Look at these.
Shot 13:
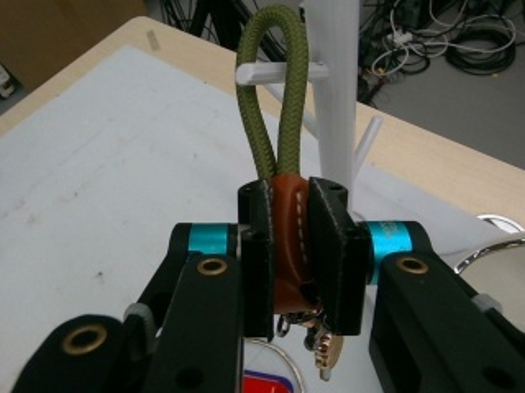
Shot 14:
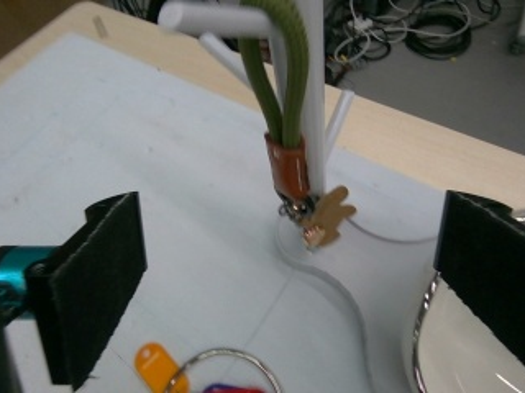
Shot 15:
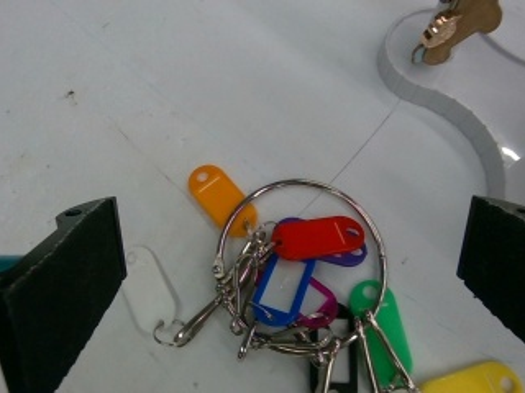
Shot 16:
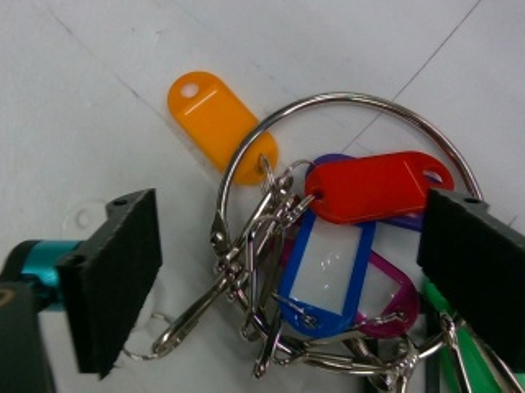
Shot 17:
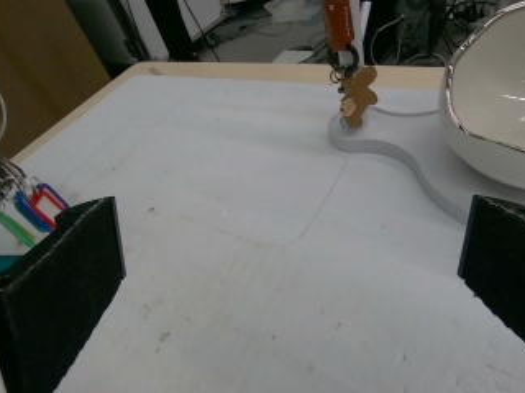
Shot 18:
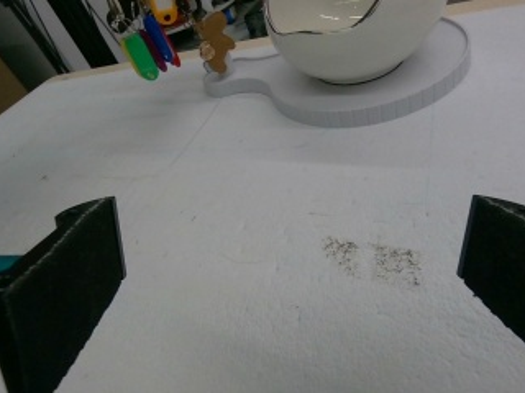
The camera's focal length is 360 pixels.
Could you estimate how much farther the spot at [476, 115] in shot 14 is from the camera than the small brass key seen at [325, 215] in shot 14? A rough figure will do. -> About 35 inches.
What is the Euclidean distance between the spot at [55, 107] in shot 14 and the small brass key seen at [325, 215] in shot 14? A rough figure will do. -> About 14 inches.
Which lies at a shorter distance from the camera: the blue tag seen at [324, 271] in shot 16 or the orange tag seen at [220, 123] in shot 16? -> The blue tag.
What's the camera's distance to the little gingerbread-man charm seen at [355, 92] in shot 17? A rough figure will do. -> About 12 inches.
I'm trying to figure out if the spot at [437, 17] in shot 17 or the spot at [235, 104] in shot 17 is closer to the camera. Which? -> The spot at [235, 104] in shot 17.
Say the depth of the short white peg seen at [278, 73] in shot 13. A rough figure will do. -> About 4 inches.
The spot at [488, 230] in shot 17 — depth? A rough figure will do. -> About 3 inches.
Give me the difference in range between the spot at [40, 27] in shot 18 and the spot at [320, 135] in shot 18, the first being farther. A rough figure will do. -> About 43 inches.
